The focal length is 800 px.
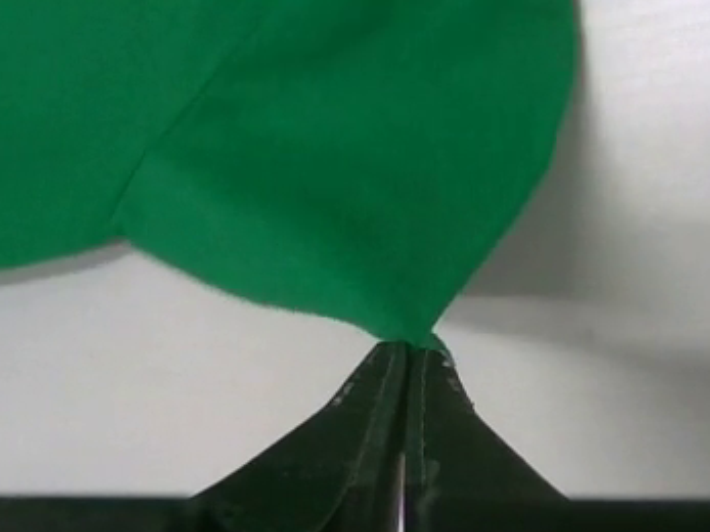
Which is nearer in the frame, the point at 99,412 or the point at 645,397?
the point at 645,397

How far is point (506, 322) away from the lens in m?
0.231

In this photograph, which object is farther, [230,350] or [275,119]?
[230,350]

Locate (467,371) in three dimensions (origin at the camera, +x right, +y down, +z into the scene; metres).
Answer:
(0.035, 0.032, 0.244)

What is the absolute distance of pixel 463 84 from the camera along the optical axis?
0.687ft

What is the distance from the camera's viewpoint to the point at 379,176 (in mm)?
225

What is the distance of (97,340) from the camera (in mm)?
349

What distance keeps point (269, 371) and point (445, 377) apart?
0.177 metres

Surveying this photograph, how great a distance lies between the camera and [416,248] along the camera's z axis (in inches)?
8.62

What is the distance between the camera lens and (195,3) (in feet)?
0.844

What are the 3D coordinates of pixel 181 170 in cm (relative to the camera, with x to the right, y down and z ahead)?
(-5.5, -3.0, 26.5)

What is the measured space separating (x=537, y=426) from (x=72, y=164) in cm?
19.8

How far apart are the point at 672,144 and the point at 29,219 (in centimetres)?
25.4

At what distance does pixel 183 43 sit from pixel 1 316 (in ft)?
0.618

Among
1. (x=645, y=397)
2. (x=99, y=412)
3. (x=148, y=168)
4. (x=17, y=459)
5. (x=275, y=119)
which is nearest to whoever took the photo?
(x=645, y=397)

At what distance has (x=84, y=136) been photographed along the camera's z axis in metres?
0.306

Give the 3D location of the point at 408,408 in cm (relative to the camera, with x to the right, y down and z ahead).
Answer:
(0.8, 2.2, 12.1)

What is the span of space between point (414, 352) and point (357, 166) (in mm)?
96

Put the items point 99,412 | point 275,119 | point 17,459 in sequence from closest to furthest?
1. point 275,119
2. point 99,412
3. point 17,459

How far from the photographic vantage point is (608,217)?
203mm

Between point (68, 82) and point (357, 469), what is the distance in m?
0.254

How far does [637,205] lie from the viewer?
198 millimetres
